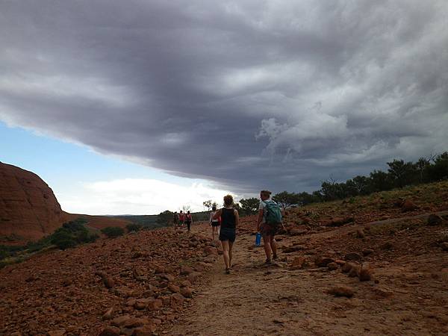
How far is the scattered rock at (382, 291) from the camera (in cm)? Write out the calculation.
Edges: (373, 290), (393, 294)
Actual size ≈ 31.7 cm
Size in the image = √((393 − 373)² + (294 − 290)²) = 20 px
Focal length ≈ 310 px
Distance from the camera = focal length × actual size / size in the image = 310 × 31.7 / 20 = 491.4 cm
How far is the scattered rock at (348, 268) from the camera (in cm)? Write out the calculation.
Edges: (341, 267), (356, 267)
Actual size ≈ 30.2 cm
Size in the image = 356 − 341 = 15 px
Distance from the camera = focal length × actual size / size in the image = 310 × 30.2 / 15 = 624.1 cm
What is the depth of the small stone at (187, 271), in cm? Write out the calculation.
Edges: (180, 270), (193, 270)
Actual size ≈ 35.2 cm
Size in the image = 193 − 180 = 13 px
Distance from the camera = focal length × actual size / size in the image = 310 × 35.2 / 13 = 839.4 cm
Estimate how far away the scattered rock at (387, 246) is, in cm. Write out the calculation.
Edges: (381, 246), (393, 246)
Actual size ≈ 31.5 cm
Size in the image = 393 − 381 = 12 px
Distance from the camera = focal length × actual size / size in the image = 310 × 31.5 / 12 = 813.8 cm
